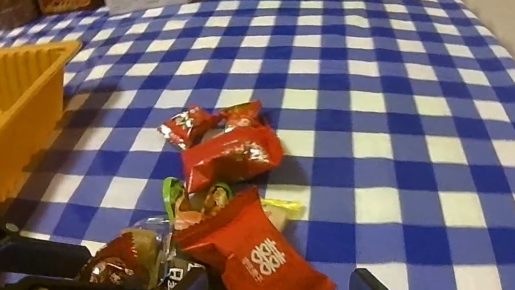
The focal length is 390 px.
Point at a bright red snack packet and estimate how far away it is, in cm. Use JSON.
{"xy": [271, 282], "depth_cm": 17.7}
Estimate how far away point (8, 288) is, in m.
0.114
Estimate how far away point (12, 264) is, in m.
0.151
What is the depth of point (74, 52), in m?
0.300
